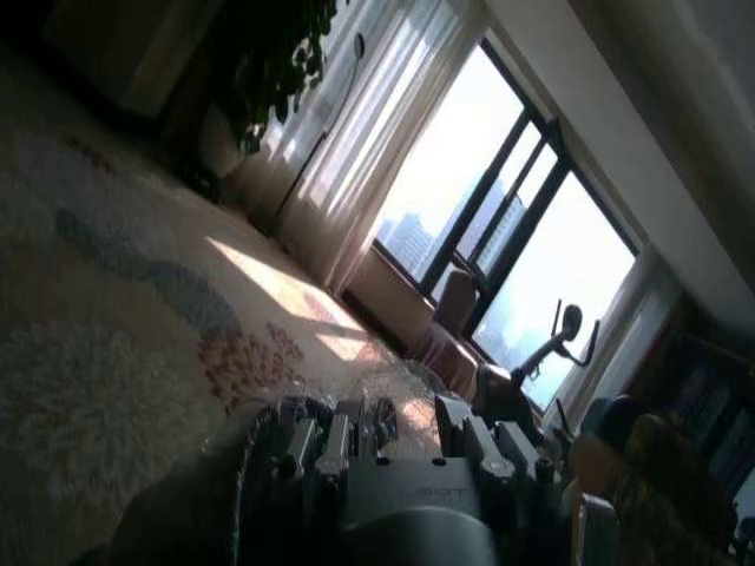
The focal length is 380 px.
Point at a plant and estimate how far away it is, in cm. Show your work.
Position in the image: (266, 50)
Endpoints: (214, 76), (321, 76)
Size in the image = 321 − 214 = 107 px
Physical size ≈ 70.5 cm
Distance from the camera = focal length × physical size / size in the image = 380 × 70.5 / 107 = 250.4 cm
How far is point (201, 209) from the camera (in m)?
2.27
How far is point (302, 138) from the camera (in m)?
3.15
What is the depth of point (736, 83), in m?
2.25
